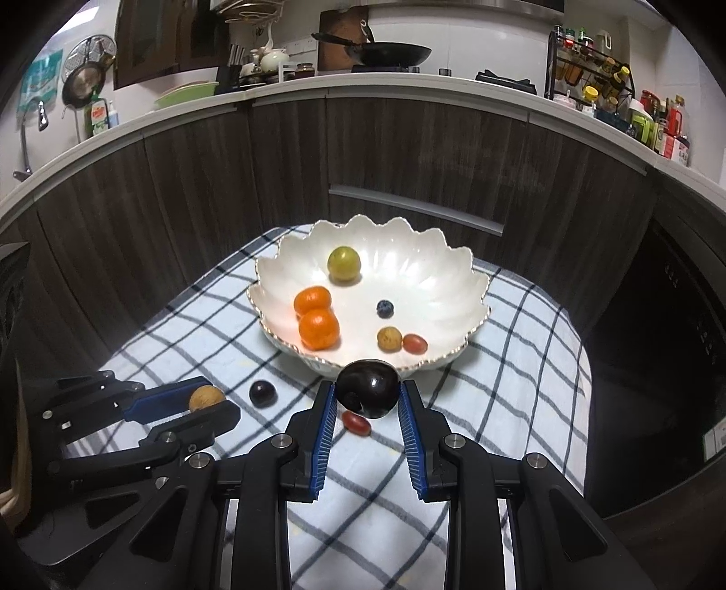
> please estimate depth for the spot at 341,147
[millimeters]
~764 mm
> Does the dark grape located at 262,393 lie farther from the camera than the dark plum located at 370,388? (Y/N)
Y
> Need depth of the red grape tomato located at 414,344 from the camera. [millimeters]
~300 mm
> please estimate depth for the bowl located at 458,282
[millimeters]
~352 mm
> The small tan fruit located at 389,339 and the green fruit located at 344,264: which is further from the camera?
The green fruit
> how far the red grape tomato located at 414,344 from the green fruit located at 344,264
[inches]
~5.8 in
